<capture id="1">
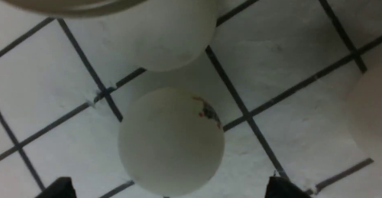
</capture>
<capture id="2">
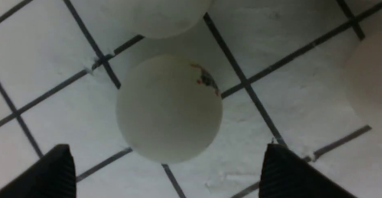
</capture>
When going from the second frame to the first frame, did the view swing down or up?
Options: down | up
up
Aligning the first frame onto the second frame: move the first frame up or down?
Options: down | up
up
